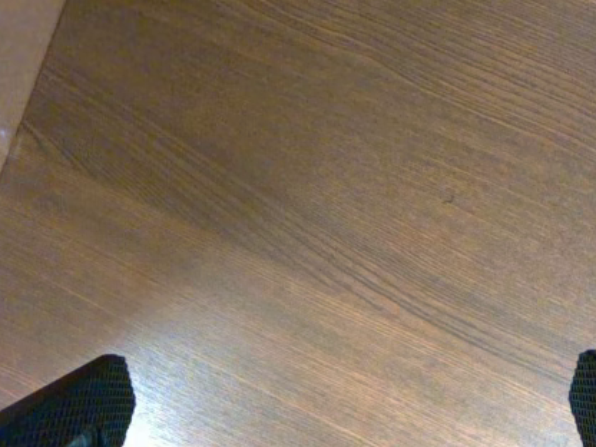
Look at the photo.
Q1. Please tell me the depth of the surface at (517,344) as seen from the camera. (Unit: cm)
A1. 33.9 centimeters

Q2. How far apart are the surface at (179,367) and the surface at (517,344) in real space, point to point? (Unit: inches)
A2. 10.8 inches

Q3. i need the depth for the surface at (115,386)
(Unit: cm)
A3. 9.6 centimeters

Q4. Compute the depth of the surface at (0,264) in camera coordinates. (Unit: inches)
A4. 17.2 inches

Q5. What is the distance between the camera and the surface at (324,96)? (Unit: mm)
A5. 366 millimeters

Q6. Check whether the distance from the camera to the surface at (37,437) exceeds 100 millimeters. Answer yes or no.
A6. no

